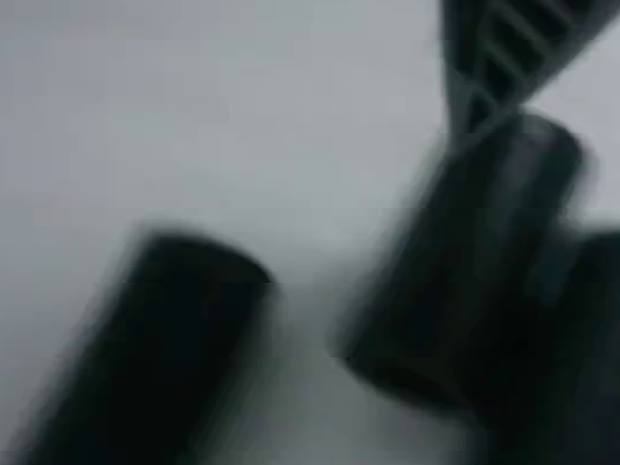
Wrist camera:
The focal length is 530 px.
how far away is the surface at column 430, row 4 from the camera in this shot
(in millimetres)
126 millimetres
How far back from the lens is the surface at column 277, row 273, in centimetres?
15.6 centimetres
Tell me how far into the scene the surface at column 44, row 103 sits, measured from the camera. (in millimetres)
143 millimetres
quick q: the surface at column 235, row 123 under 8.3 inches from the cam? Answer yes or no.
Yes
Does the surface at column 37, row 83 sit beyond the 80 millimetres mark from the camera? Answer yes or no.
Yes
